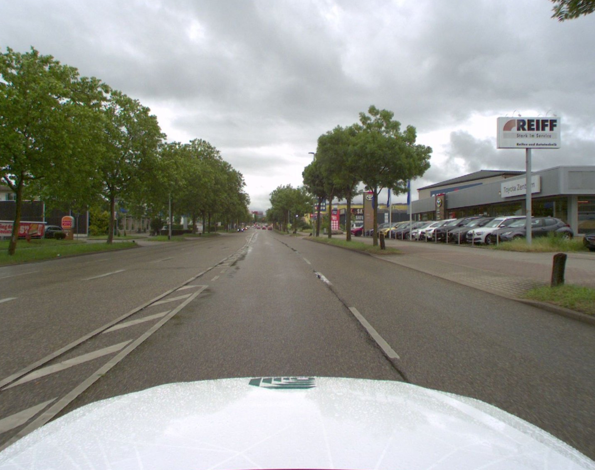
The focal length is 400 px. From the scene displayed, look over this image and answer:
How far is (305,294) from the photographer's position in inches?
350

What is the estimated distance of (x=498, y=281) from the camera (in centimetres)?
1014

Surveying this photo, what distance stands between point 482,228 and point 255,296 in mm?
19668

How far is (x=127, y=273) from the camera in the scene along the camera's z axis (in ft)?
43.2

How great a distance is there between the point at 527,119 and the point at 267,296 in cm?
1719

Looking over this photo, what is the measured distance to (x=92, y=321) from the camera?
247 inches

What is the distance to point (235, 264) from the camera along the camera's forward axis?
629 inches

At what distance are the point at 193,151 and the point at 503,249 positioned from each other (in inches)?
2131

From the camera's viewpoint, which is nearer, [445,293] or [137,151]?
[445,293]

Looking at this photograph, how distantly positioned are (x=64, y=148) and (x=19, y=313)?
13.5 m

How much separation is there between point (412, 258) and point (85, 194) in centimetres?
2373

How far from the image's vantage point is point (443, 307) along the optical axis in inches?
292

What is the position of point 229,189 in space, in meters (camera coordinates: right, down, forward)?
(-13.08, -8.63, 75.88)

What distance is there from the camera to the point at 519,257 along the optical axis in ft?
52.3

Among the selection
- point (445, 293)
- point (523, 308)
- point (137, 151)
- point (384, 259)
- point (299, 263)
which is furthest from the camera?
point (137, 151)

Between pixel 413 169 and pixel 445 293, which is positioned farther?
pixel 413 169

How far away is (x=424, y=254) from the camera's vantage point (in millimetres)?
18165

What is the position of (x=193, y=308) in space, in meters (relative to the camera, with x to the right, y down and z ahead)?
(-1.99, 1.37, 7.60)

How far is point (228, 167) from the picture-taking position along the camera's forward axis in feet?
247

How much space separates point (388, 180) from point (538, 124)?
23.9 ft

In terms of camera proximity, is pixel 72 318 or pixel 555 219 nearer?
pixel 72 318

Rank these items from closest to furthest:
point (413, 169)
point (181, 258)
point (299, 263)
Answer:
point (299, 263) < point (181, 258) < point (413, 169)

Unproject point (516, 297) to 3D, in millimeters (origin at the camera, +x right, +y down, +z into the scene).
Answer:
(4238, 1194, 8132)
